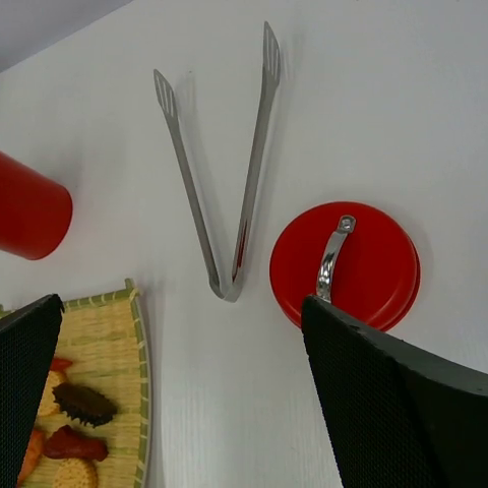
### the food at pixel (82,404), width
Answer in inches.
About 1.2 in.

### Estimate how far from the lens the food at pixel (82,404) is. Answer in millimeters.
Roughly 362 mm from the viewpoint.

